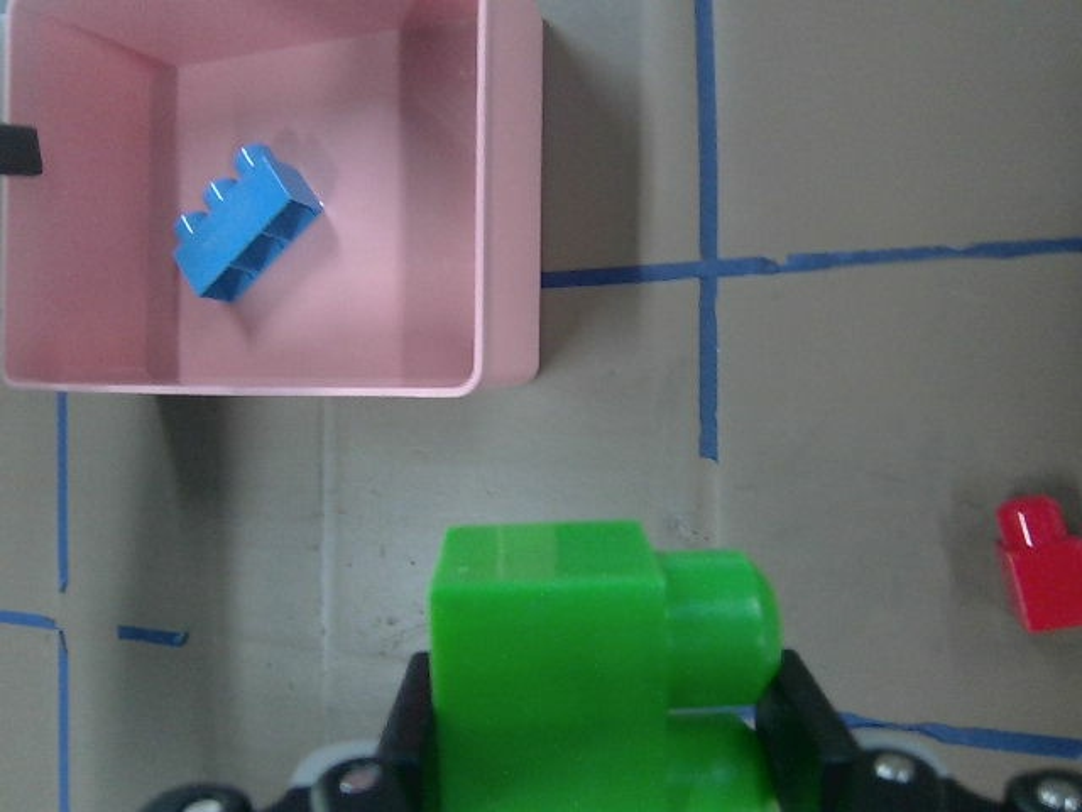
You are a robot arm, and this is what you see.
If things can only be pushed rightward in the camera's view, which of the red block at (1038, 554) or the glossy light blue three-stud brick at (257, 212) should be pushed to widen the gap between them? -> The red block
Printing this photo line by line beginning at the top, would the red block at (1038, 554) start printing later than the glossy light blue three-stud brick at (257, 212)? -> Yes
If the camera were level and pointing due north, would the glossy light blue three-stud brick at (257, 212) be toward the east or west? -> West
